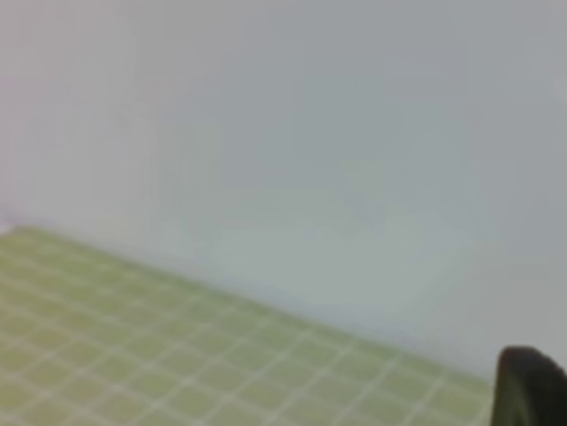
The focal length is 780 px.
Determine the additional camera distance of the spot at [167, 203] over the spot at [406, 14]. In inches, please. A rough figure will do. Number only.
10
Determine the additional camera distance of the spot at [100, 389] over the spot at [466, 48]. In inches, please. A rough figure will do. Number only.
4
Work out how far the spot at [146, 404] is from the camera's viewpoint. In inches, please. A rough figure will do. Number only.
26
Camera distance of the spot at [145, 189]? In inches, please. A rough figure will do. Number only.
34
